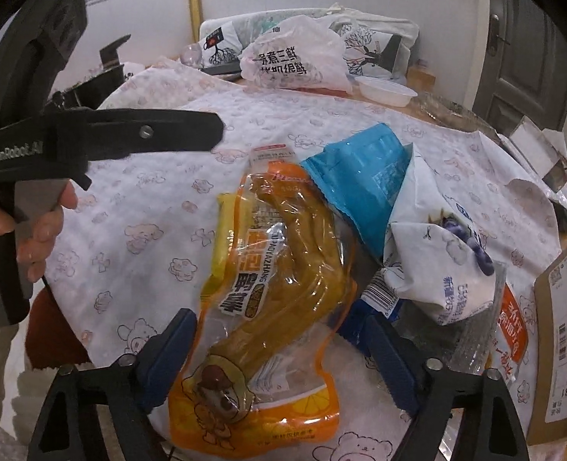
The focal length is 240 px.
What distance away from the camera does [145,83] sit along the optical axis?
36.0 centimetres

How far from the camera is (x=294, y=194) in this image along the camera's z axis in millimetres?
135

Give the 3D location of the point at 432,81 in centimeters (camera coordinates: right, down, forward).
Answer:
(60.1, -61.7, 67.4)

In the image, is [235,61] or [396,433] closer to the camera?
[396,433]

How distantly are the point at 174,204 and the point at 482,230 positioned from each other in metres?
0.29

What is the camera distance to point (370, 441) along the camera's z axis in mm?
76

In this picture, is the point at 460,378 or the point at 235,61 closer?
the point at 460,378

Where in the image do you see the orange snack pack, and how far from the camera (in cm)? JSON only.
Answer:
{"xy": [263, 314], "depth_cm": 9.9}

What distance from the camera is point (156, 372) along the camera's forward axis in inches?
2.38

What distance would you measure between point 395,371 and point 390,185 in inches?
3.89

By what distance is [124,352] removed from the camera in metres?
0.10

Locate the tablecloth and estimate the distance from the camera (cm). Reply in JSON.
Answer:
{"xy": [144, 202], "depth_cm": 19.6}

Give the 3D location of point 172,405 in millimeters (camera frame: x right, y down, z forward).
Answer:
(-52, 80, 78)

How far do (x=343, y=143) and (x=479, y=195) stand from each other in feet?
0.71

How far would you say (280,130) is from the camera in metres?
0.29

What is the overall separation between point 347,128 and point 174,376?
329mm

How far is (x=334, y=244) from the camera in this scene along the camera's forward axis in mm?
117

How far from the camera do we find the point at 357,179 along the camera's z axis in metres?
0.12

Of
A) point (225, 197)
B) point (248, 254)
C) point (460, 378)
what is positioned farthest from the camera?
point (225, 197)
